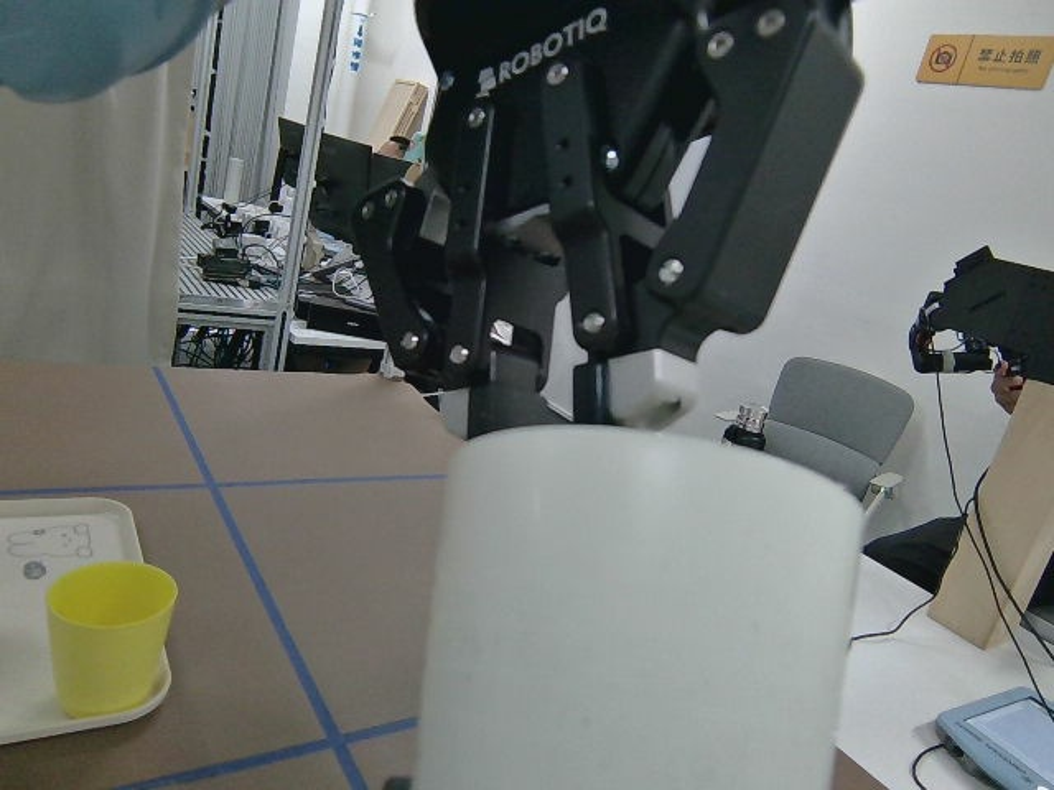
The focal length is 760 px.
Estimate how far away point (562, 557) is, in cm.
12.4
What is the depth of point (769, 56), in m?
0.145
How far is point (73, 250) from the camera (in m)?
1.543
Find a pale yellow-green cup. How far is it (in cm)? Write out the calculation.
Pixel: (107, 608)
Edges: (108, 561), (122, 710)
Span in the image = √((122 - 108)² + (710 - 561)²) = 150 px
Physical span ≈ 9.9 cm
Depth = focal length × physical span / span in the image = 760 × 9.9 / 150 = 50.2 cm
